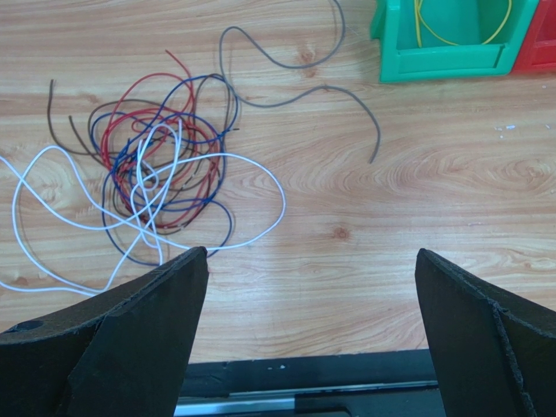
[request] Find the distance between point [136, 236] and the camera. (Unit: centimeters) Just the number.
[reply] 37
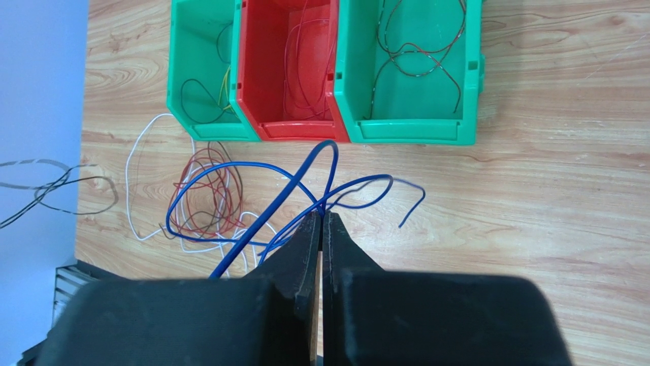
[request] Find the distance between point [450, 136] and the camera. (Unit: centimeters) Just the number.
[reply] 30
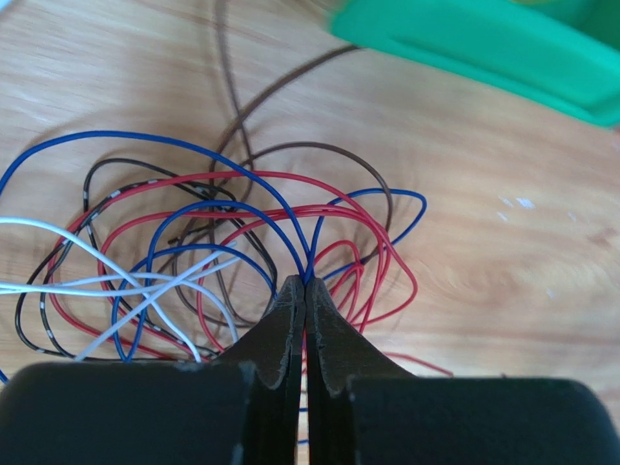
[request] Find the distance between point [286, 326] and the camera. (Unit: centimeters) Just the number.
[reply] 10
